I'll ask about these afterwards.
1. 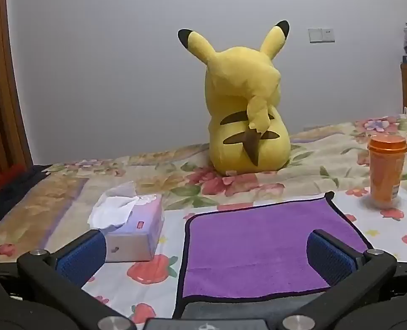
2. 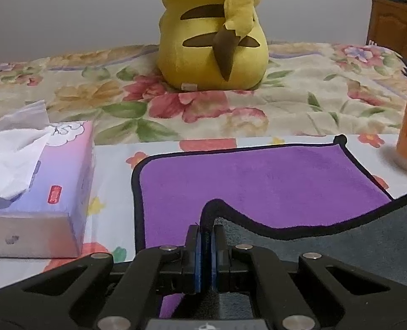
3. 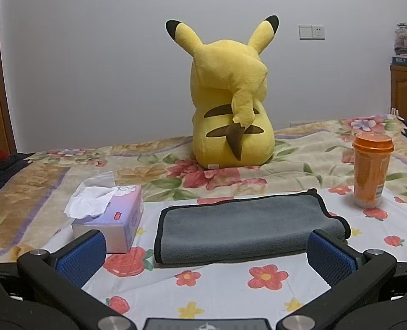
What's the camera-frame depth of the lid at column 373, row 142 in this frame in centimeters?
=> Roughly 52.0 centimeters.
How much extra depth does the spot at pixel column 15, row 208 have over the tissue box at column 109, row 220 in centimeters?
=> 17.1 centimeters more distance.
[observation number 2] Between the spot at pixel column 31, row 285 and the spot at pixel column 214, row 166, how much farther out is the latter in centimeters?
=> It's 30.8 centimeters deeper.
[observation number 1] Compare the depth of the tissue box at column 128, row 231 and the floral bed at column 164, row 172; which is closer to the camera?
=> It looks like the tissue box is nearer.
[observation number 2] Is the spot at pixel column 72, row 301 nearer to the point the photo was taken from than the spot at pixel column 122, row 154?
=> Yes
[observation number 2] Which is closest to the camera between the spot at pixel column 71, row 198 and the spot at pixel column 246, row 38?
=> The nearer one is the spot at pixel column 71, row 198.
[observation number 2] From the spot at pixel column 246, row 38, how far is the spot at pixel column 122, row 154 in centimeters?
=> Around 36.5 centimeters.
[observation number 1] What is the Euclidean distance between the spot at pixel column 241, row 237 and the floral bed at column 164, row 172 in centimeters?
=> Around 52.7 centimeters, point to point.
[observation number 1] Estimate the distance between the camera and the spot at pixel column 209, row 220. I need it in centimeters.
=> I'd estimate 60.9 centimeters.
